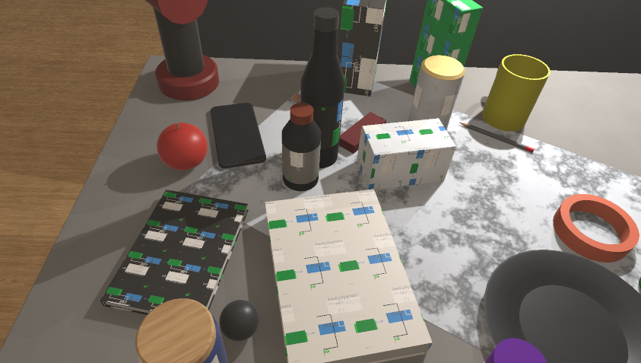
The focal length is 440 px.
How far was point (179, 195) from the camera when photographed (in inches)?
23.55

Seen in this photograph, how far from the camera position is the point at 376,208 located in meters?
0.58

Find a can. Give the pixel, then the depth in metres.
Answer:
[437, 89], 0.651 metres

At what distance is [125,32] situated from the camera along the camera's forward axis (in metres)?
2.16

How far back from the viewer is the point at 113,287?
0.50 m

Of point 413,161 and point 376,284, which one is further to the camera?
point 413,161

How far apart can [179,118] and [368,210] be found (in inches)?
14.60

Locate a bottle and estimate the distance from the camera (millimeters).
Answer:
(325, 84), 562 millimeters

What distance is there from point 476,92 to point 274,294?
0.56 m

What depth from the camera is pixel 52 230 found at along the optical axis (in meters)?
1.32

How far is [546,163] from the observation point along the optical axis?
698 millimetres

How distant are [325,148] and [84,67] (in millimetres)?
1731

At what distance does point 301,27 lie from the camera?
97.7cm

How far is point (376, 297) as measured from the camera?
48.7 centimetres

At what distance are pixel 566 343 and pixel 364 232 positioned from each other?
256 mm

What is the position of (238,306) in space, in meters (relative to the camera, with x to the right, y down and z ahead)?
(-0.086, 0.131, 0.459)

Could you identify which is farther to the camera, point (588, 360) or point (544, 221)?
point (544, 221)

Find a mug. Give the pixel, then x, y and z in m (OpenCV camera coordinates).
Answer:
(515,92), at (0.311, -0.142, 0.697)

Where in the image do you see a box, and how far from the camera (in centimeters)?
(360,42), 73.0 centimeters

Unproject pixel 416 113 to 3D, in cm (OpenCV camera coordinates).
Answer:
(15.4, -11.0, 70.1)
